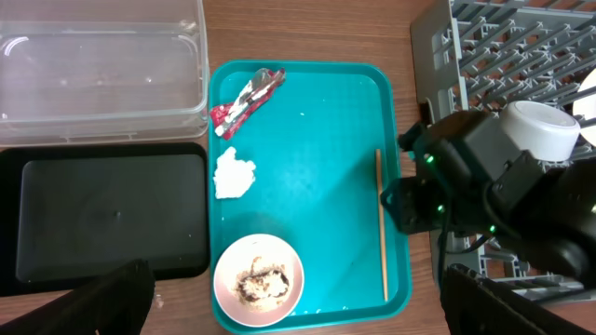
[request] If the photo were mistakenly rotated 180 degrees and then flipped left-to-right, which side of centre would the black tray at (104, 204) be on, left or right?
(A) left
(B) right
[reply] (A) left
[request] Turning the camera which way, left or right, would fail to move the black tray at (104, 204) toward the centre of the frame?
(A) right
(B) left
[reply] (A) right
